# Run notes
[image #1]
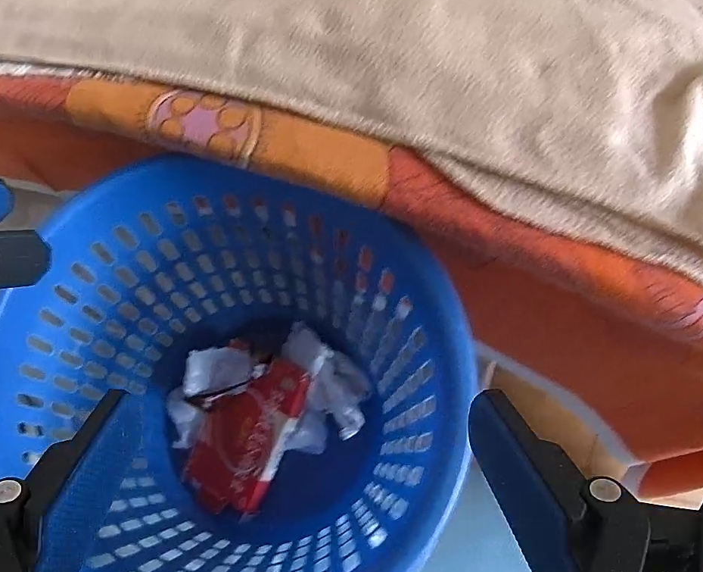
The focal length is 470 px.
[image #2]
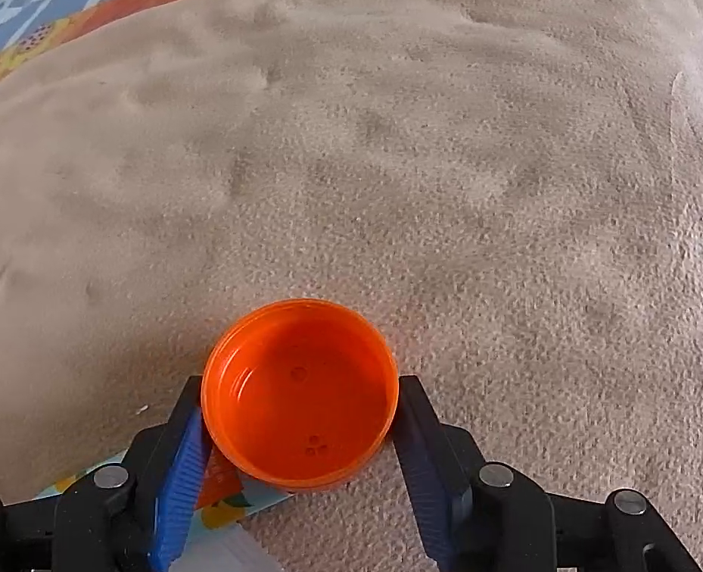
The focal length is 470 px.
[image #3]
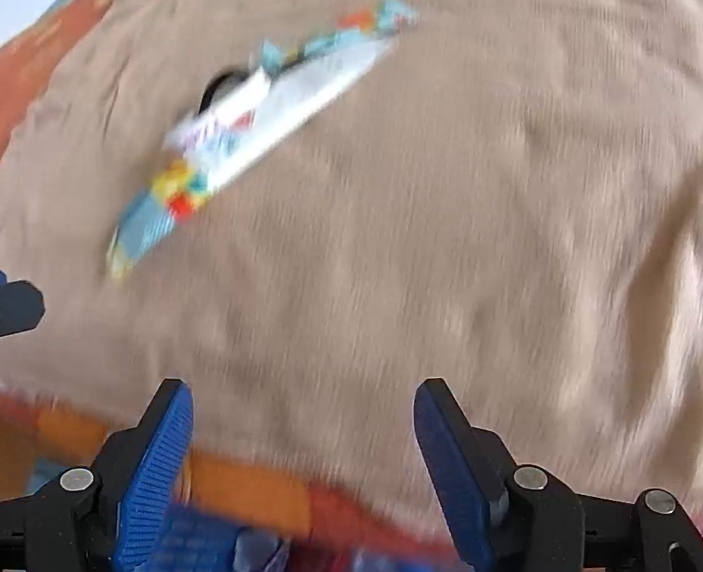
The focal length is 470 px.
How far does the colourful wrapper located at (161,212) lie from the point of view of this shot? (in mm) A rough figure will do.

About 210 millimeters

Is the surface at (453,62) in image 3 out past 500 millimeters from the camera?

No

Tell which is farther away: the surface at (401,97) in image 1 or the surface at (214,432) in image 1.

The surface at (214,432) in image 1

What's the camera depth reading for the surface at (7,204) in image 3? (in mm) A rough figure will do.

About 291 millimeters

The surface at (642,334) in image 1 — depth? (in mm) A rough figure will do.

About 194 millimeters

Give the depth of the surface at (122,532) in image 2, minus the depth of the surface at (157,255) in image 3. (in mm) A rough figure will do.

-158 millimeters

